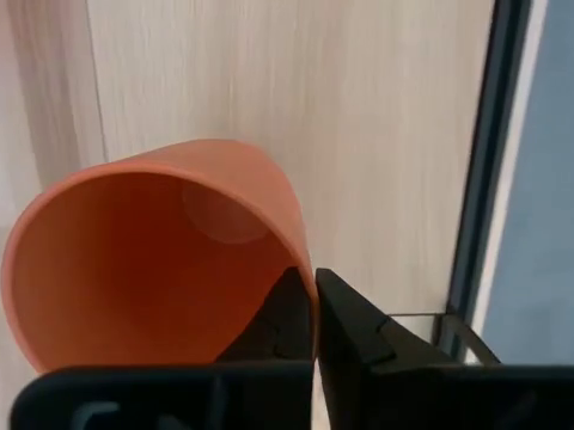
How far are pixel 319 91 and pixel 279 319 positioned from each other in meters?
0.156

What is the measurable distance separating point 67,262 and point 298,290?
6.7 cm

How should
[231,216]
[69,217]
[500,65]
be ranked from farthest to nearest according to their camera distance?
1. [500,65]
2. [231,216]
3. [69,217]

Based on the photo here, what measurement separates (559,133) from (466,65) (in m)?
1.151

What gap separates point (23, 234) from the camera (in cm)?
8.6

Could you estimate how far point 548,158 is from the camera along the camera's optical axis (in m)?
1.141

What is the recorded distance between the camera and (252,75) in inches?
7.88

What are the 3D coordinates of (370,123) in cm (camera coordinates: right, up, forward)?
(4.5, 4.9, 21.2)

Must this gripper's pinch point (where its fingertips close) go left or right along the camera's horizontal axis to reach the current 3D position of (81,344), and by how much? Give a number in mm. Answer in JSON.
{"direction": "left", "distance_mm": 65}

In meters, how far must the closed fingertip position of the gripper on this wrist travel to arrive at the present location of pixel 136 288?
0.067

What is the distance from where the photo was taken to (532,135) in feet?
3.663

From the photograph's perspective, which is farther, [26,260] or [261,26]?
[261,26]

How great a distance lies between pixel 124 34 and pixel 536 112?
121.1 centimetres

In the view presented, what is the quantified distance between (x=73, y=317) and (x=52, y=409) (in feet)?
0.263

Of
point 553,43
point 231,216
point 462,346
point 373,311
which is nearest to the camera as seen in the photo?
point 373,311

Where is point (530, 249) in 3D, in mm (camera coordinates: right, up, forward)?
(760, -107, 1224)

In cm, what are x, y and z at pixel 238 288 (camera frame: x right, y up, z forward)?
(-1.9, -2.9, 15.3)

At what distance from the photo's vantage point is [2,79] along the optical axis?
0.752ft

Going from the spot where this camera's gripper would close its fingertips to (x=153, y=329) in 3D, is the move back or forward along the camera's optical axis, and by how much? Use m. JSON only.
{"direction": "forward", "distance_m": 0.019}

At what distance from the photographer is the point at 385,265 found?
240 mm

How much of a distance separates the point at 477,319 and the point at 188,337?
24.8 centimetres

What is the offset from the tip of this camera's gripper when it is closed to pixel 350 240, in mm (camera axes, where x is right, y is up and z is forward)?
(29, 4, 124)

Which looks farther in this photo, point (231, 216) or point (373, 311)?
point (231, 216)

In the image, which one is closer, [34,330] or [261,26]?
[34,330]

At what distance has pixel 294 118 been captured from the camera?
20.8 centimetres

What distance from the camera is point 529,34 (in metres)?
0.225

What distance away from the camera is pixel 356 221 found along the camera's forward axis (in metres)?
0.230
